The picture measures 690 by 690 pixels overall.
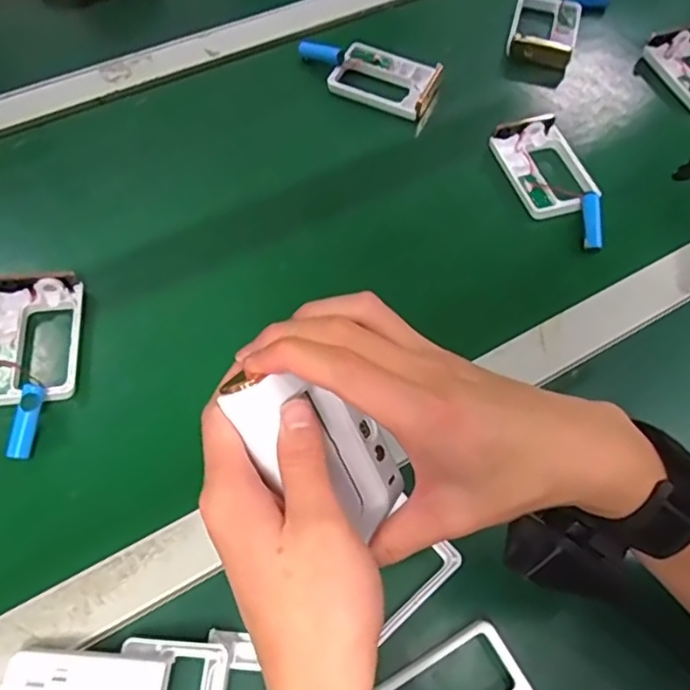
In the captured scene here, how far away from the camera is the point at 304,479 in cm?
24.0

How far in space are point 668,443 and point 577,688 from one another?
178 mm

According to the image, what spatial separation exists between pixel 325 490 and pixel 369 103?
1.575ft

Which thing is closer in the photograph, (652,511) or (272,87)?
(652,511)

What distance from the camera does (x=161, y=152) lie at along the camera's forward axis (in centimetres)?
61.2

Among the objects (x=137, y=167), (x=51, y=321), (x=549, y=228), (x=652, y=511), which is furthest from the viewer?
(x=137, y=167)

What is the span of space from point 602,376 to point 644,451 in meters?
0.202

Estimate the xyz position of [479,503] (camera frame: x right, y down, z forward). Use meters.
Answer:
(0.058, 0.068, 0.269)

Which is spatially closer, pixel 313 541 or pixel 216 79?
pixel 313 541

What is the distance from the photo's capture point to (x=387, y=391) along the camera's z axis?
0.250 meters

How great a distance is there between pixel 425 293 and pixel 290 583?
0.410m

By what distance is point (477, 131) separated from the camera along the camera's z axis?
2.026 feet

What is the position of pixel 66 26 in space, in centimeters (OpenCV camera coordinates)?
(-29.1, -33.3, 65.8)

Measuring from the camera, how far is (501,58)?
0.672 meters

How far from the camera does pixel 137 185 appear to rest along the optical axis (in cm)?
60.3

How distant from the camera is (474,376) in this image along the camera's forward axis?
27.7 cm

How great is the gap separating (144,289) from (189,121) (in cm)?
17.4

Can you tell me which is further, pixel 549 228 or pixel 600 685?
pixel 549 228

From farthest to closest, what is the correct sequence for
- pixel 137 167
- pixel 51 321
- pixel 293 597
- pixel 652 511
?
pixel 137 167 → pixel 51 321 → pixel 652 511 → pixel 293 597

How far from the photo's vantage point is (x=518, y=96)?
68.2 cm

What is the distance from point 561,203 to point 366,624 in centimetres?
43.6

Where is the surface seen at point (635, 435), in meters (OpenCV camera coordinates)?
(0.135, 0.042, 0.291)

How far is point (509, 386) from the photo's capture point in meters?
0.281
